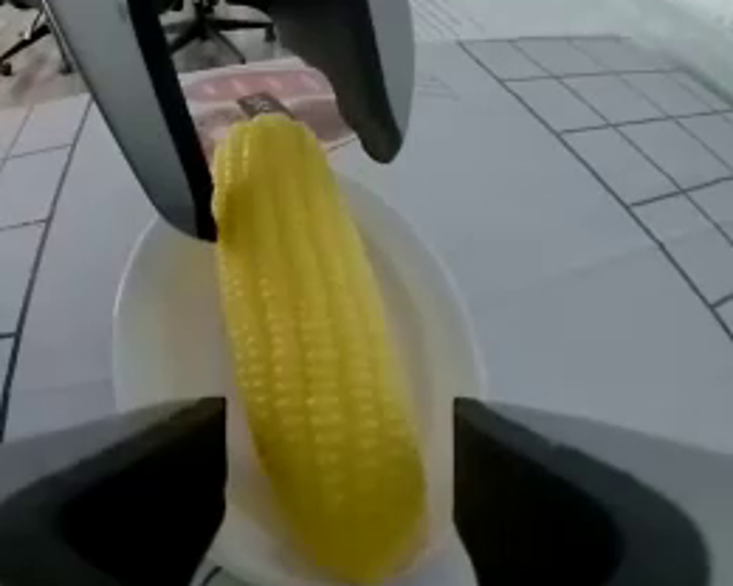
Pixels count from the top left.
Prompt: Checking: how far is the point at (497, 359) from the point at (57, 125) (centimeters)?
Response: 29.7 cm.

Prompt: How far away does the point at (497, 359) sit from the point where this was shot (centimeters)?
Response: 15.9 cm.

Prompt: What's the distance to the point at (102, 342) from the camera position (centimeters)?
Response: 15.2 cm.

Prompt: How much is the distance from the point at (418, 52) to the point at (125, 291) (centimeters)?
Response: 27.8 cm.

